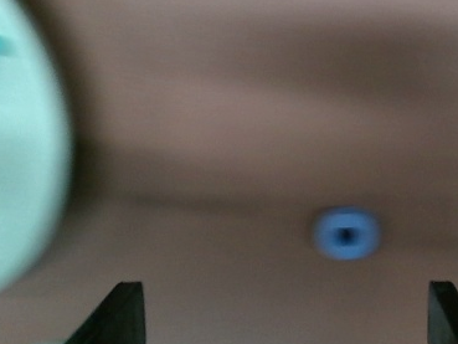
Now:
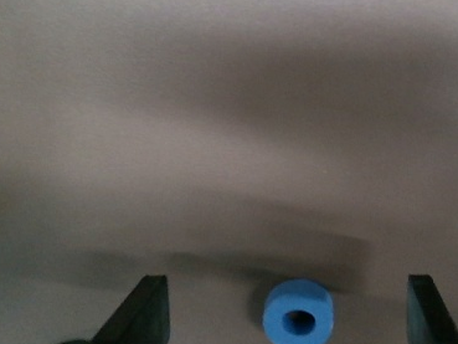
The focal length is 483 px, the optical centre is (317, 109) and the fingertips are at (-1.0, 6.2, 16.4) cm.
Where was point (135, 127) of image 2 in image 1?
[222, 95]
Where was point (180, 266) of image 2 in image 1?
[253, 199]
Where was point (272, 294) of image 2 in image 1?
[323, 217]
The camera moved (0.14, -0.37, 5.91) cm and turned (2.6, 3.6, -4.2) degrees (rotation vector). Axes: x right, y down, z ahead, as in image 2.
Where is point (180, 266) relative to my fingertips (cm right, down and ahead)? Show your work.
Match in image 1: (253, 199)
Lens distortion: small
Without the rotation = (253, 199) rotated by (-2.6, -3.6, 4.2) degrees = (214, 217)
Parallax in y = 217 - 266 = -49 px
Pixels from centre = 217 - 109 = 108 px
Depth = (focal length × move down - pixels from centre × move ahead) / parallax = (483 × (-0.37) - 108 × 5.91) / (-49) = (-178.71 - 638.28) / (-49) = -816.99 / (-49) = 16.7 cm
Right of the camera = (x - centre x) × depth / focal length = (180 - 317) × 16.7 / 483 = -4.7 cm
Down from the camera = (y - centre y) × depth / focal length = (266 - 109) × 16.7 / 483 = 5.4 cm
From the fingertips = (right, down, depth) - fingertips = (-4.7, 5.4, 16.7) - (-1.0, 6.2, 16.4) = (-3.7, -0.8, 0.3) cm
Would the fingertips close on that exact spot? maybe
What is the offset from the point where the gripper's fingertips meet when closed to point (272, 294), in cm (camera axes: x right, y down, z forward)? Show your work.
Match in image 1: (323, 217)
Lens distortion: small
Without the rotation = (323, 217) rotated by (-2.6, -3.6, 4.2) degrees = (284, 239)
Parallax in y = 239 - 294 = -55 px
Pixels from centre = 239 - 109 = 130 px
Depth = (focal length × move down - pixels from centre × move ahead) / parallax = (483 × (-0.37) - 130 × 5.91) / (-55) = (-178.71 - 768.3) / (-55) = -947.01 / (-55) = 17.2 cm
Right of the camera = (x - centre x) × depth / focal length = (272 - 317) × 17.2 / 483 = -1.6 cm
Down from the camera = (y - centre y) × depth / focal length = (294 - 109) × 17.2 / 483 = 6.6 cm
From the fingertips = (right, down, depth) - fingertips = (-1.6, 6.6, 17.2) - (-1.0, 6.2, 16.4) = (-0.6, 0.4, 0.8) cm
Would the fingertips close on that exact spot? maybe
